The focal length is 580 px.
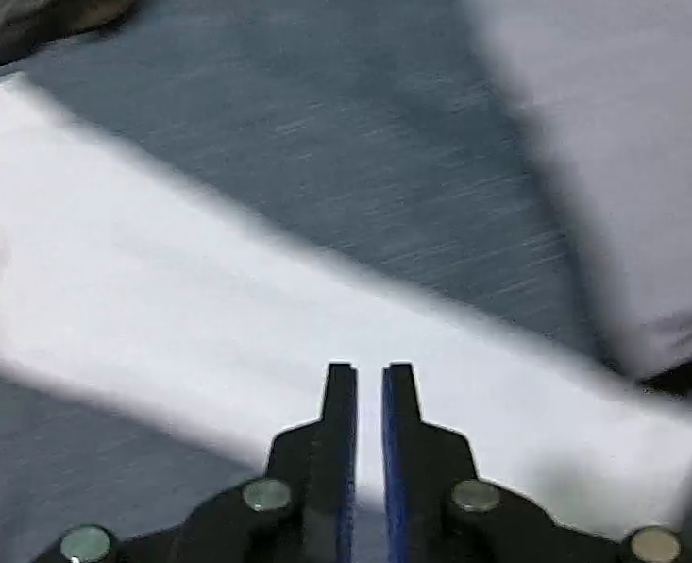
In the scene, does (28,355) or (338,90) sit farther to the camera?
(338,90)

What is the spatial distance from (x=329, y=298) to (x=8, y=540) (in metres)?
0.25

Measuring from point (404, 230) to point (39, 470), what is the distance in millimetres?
271

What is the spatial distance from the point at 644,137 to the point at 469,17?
0.26 m

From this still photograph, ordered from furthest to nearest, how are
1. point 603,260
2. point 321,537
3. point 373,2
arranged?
point 373,2 > point 603,260 > point 321,537

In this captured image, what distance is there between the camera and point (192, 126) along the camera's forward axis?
0.44 meters

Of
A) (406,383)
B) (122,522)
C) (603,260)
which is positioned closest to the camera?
(406,383)

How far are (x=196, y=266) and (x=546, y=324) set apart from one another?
0.699 feet

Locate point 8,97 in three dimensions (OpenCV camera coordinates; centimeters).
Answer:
(-35.1, -18.1, 50.5)

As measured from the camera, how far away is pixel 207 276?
0.36m

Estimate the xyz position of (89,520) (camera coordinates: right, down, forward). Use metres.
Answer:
(-0.144, 0.136, 0.286)

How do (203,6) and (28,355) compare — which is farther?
(203,6)

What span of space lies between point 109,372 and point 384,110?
10.21 inches

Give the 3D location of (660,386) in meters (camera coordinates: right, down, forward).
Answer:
(0.157, 0.056, 0.259)

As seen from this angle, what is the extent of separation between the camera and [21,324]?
0.36m

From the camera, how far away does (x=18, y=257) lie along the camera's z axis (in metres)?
0.39

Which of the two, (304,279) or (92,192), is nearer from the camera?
(304,279)

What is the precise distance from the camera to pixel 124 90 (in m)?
0.49

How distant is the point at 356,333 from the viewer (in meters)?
0.32

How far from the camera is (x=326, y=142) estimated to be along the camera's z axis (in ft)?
1.31

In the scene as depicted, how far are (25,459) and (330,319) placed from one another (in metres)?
0.21

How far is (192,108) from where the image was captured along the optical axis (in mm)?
451

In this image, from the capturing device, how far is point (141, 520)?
0.28 m
